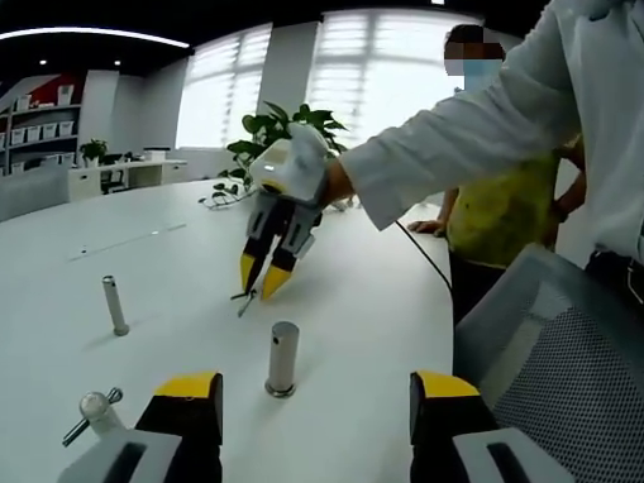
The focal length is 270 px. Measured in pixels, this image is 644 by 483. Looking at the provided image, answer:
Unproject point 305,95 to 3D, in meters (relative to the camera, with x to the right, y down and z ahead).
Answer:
(-0.158, -1.536, 2.502)

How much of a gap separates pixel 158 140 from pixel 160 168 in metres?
1.61

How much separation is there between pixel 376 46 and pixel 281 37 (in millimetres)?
1165

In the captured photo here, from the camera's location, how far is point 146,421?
57 mm

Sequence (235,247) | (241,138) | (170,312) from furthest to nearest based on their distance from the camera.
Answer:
(241,138), (235,247), (170,312)

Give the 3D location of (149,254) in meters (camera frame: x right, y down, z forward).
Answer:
(-0.296, 0.019, 0.392)

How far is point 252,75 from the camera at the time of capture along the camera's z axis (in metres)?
2.81

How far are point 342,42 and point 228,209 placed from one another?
8.331 feet

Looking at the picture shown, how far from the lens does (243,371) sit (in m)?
0.21

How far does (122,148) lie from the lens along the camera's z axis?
384.4 cm

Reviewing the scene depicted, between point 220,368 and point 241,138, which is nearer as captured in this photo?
point 220,368

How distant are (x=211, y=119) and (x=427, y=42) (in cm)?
284.1

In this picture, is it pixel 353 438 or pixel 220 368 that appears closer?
pixel 353 438

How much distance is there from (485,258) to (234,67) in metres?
3.66

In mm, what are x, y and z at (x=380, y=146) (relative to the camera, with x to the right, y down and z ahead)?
(75, -123, 322)

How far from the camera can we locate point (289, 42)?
244.1cm

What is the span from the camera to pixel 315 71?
2.43m

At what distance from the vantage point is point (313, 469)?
12.8 centimetres

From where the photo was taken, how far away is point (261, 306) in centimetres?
31.3

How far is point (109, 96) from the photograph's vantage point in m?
3.24

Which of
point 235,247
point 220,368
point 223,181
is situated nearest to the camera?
point 220,368

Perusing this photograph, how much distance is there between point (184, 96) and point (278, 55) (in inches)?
74.10

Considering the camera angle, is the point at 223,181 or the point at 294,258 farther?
the point at 223,181
